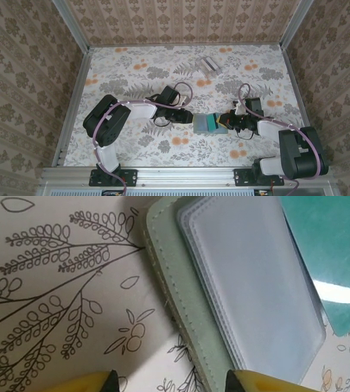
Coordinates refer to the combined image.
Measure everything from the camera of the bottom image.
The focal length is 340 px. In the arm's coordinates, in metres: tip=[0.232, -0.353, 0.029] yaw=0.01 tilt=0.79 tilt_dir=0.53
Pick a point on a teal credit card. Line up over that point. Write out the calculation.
Teal credit card: at (345, 218)
Spot straight below the gripper: (143, 370)
Gap right in the image ≈ 0.089 m
Gap up in the image ≈ 0.046 m
Image right, in the arm's axes = (cos(yaw), sin(yaw)) = (cos(0.01), sin(0.01)) = (1.000, 0.010)
Image up, in the arm's axes = (-sin(yaw), cos(yaw)) = (-0.010, 1.000)
Move = gap right × image right + gap up × image up = 0.089 × (1.000, 0.010) + 0.046 × (-0.010, 1.000) = (0.089, 0.047) m
Target = tip + move = (0.232, -0.353) + (0.089, 0.047) = (0.321, -0.306) m
Distance to move = √(0.089² + 0.047²) = 0.101 m
Lined up to begin with (within 0.02 m)? 0.101 ≥ 0.02, so no
